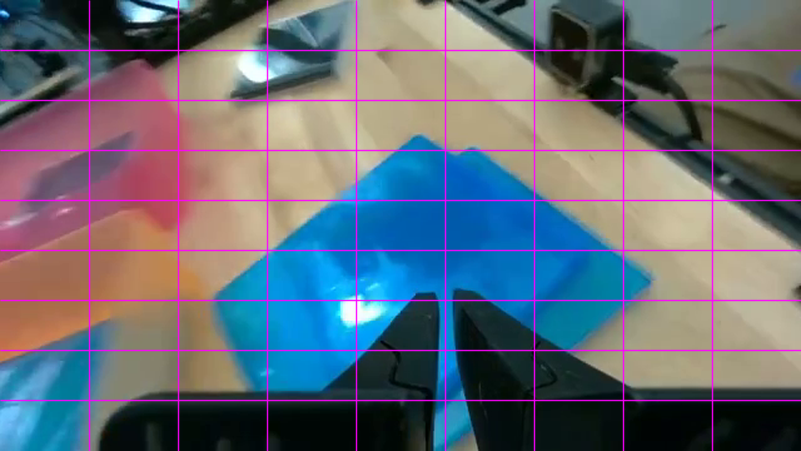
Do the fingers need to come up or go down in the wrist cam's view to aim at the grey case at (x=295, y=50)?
up

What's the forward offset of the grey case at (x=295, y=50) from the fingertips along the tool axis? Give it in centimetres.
37.8 cm

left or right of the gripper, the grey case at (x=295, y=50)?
left

